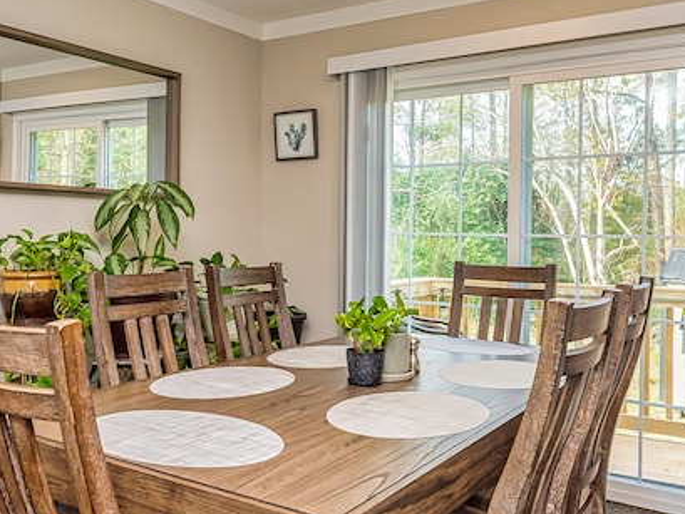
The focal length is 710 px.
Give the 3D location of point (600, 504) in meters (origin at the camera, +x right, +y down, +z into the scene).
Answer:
(0.77, 0.74, 2.22)

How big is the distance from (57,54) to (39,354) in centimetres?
242

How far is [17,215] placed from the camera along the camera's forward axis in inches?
113

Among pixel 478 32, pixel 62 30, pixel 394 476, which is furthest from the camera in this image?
pixel 478 32

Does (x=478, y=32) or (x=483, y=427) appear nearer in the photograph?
(x=483, y=427)

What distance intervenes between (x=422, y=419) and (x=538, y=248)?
210 cm

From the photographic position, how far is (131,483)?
1.26 meters

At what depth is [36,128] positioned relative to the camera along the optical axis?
9.56ft

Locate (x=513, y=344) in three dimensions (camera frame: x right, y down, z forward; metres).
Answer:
(0.68, 0.35, 2.94)

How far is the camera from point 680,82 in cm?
327

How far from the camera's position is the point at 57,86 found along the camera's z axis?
301 cm

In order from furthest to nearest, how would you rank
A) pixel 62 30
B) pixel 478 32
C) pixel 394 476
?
1. pixel 478 32
2. pixel 62 30
3. pixel 394 476

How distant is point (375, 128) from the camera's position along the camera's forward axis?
394 centimetres

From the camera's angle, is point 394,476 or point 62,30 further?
point 62,30

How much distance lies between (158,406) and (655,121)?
2.65 meters

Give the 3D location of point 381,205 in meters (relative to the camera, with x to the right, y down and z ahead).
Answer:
(0.21, -0.29, 3.93)

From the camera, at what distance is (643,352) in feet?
11.2

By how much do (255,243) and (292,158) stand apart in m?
0.56

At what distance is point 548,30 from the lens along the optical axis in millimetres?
3426

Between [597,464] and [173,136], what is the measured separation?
8.22 ft

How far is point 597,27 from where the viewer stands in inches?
131

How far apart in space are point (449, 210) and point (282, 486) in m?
2.79

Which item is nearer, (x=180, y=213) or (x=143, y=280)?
(x=143, y=280)
